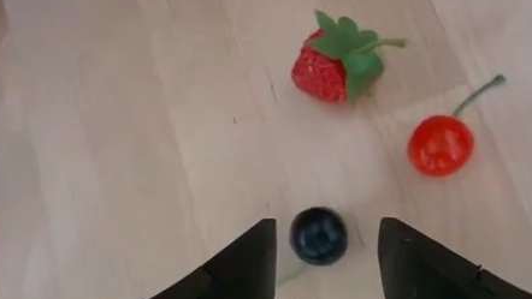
> Tap the red cherry at (441, 147) on its left side, camera view. Does the red cherry at (441, 147) end up farther or closer, relative to the red strawberry at (332, 64)?
A: closer
B: farther
B
> Suppose this photo were printed on window glass so it reads correctly from indoors. Seen from outdoors, is the red cherry at (441, 147) to the right or left of the red strawberry at (332, 64)?
A: right
B: left
B
